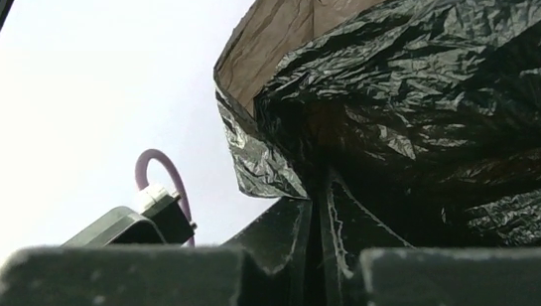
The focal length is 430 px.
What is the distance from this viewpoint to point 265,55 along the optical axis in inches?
5.21

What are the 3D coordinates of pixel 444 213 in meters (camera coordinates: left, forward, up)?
(-0.051, 0.121, -0.018)

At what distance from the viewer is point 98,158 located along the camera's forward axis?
0.76m

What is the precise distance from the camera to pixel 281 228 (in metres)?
0.09

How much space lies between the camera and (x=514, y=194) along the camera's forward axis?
0.364 feet

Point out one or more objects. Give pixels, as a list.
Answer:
- film [518,73]

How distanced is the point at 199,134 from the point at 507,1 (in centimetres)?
71.1

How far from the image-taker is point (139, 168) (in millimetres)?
761

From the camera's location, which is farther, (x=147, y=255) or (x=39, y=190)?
(x=39, y=190)

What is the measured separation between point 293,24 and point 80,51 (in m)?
0.72

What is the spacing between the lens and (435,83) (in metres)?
0.10

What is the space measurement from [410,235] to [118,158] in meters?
0.70

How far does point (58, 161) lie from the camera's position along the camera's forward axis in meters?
0.75

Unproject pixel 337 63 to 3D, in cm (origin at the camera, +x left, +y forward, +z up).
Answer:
(-1.7, 10.9, 2.3)

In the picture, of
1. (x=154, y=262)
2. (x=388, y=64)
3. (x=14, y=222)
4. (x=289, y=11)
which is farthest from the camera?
(x=14, y=222)

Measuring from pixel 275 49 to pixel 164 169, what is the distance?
0.68 metres

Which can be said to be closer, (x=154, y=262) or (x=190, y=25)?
(x=154, y=262)

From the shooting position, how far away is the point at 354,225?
0.09m
